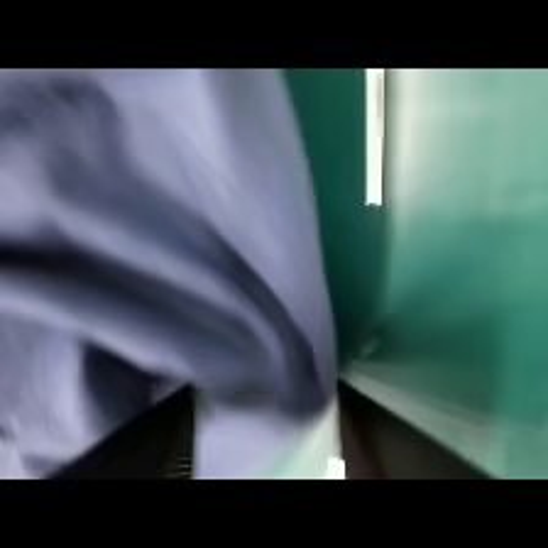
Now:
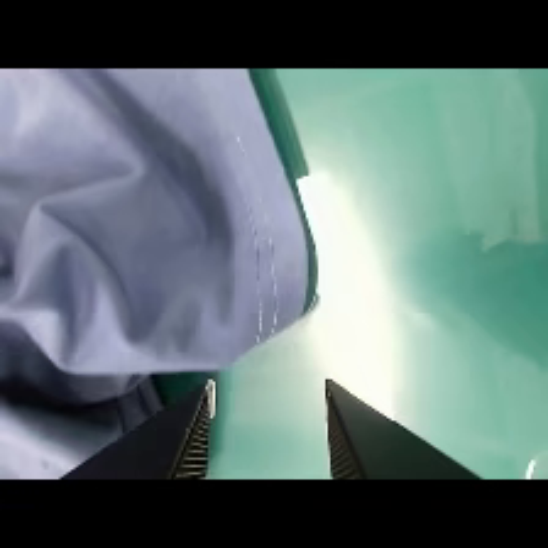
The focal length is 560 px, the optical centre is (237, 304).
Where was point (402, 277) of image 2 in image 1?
out of view
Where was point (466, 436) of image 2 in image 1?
out of view
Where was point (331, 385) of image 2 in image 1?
on the gripper
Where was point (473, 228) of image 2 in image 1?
out of view
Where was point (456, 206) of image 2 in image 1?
out of view
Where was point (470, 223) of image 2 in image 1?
out of view
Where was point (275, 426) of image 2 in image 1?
out of view
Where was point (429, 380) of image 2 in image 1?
out of view
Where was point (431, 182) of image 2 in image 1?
out of view
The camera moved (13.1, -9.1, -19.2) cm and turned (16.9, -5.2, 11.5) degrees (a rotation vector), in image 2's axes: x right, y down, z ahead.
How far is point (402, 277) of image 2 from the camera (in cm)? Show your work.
In image 1: out of view, so can't triangulate
Estimated depth ≈ 21.6 cm
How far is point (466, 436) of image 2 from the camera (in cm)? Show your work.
In image 1: out of view, so can't triangulate
Estimated depth ≈ 22.1 cm
